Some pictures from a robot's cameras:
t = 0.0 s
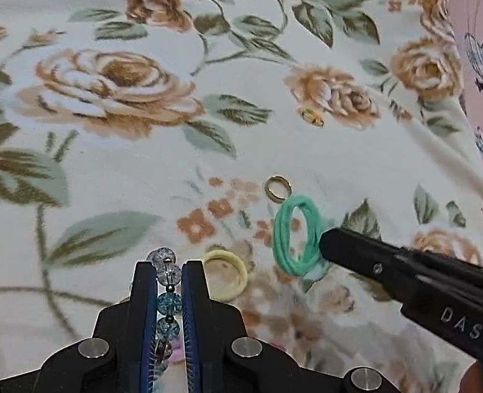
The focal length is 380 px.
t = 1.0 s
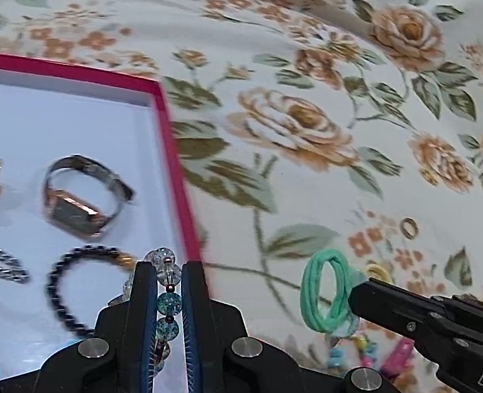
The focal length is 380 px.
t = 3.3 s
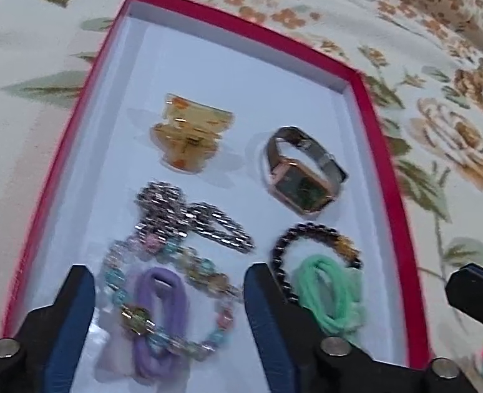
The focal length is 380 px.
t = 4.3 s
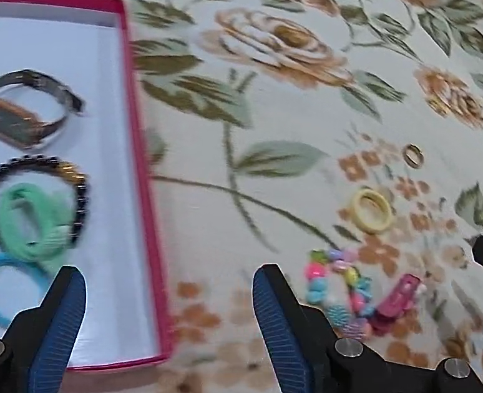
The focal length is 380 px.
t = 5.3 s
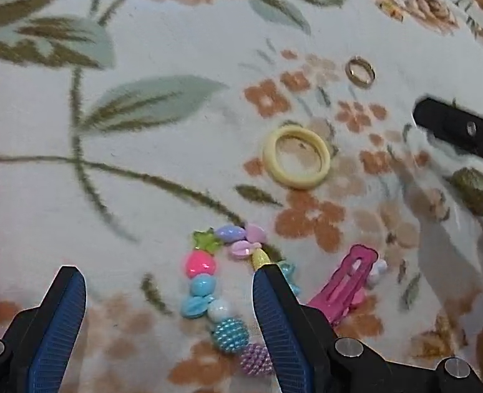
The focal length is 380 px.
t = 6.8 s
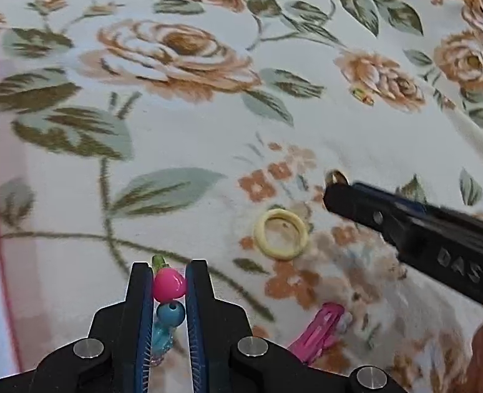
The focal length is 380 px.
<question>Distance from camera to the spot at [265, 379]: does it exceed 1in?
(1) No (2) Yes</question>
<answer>2</answer>
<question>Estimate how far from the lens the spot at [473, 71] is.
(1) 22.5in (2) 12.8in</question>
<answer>1</answer>
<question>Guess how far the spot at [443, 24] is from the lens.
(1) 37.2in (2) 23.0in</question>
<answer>2</answer>
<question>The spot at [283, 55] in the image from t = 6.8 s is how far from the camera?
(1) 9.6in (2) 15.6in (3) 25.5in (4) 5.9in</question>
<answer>2</answer>
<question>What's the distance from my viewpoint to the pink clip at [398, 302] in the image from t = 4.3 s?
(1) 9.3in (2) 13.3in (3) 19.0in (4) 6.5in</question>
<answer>1</answer>
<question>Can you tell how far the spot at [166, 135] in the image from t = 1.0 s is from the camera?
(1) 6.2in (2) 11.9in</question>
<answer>2</answer>
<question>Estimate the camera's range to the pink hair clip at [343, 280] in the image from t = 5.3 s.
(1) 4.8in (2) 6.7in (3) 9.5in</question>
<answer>2</answer>
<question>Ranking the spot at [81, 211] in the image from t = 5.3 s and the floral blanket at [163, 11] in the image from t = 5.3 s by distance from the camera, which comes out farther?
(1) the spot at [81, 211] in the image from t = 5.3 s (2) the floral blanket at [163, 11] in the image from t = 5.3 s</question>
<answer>2</answer>
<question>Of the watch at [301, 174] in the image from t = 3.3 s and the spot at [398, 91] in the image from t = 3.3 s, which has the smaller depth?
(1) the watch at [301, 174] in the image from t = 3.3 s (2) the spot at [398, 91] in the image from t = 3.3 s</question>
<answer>1</answer>
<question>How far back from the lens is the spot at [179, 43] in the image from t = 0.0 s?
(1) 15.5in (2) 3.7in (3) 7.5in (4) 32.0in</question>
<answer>1</answer>
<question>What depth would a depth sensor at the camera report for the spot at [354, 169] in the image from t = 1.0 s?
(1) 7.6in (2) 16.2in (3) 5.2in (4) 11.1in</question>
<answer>2</answer>
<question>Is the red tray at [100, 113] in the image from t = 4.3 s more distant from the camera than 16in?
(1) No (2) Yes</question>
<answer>1</answer>
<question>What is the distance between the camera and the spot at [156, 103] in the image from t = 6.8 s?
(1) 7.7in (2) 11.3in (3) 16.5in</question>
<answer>2</answer>
